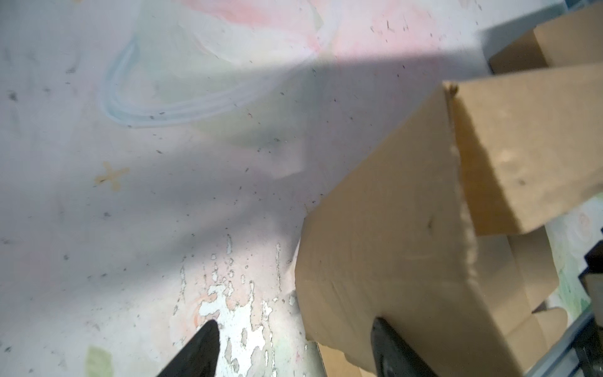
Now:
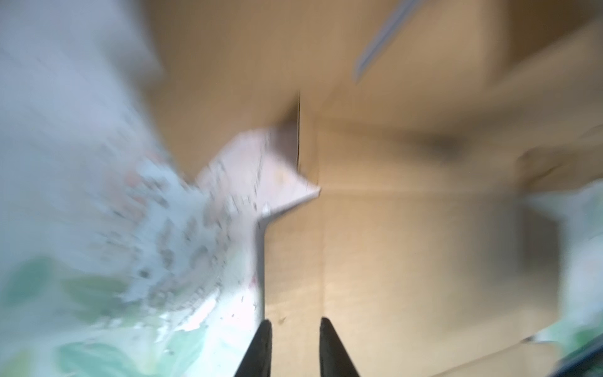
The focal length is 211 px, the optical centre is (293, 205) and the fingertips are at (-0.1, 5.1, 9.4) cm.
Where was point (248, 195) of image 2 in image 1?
[276, 295]
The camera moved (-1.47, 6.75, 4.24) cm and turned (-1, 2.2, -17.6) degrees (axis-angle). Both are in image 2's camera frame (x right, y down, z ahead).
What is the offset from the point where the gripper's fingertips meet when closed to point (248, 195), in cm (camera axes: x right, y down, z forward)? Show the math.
Match in image 1: (276, 295)
Lens distortion: small, but non-square pixels can throw off triangulation
Estimated depth ≈ 15.2 cm
Right of the camera = (x - centre x) · depth / focal length = (248 - 293) · 15.2 / 211 = -3.2 cm
Down from the camera = (y - centre y) · depth / focal length = (195 - 205) · 15.2 / 211 = -0.7 cm
Offset = (right, down, depth) - fingertips = (-3.2, -0.7, 15.2) - (-0.1, 5.1, 9.4) = (-3.1, -5.8, 5.8) cm
Between the fingers? no
